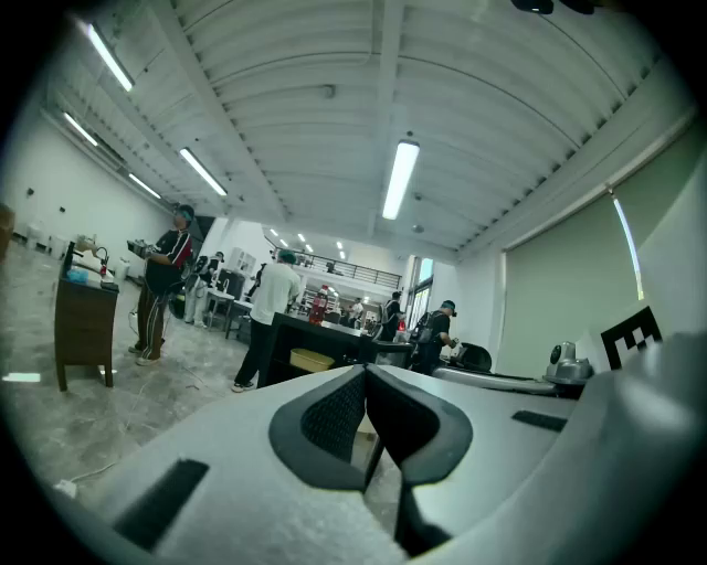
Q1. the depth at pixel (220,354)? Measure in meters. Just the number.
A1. 1.98

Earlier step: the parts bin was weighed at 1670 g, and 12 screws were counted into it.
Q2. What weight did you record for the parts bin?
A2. The parts bin was recorded at 1670 g.

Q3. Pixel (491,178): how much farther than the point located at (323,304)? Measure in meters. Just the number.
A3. 0.78

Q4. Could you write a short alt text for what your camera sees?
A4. A fisheye view past a gripper's jaws of a bright white workshop where several people are standing and working.

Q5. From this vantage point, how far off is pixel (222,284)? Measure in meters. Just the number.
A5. 3.25

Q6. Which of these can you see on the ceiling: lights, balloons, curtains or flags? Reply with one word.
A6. Lights

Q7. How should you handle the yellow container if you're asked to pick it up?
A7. Grip it gently by the rim and keep it level so that anything inside doesn't spill.

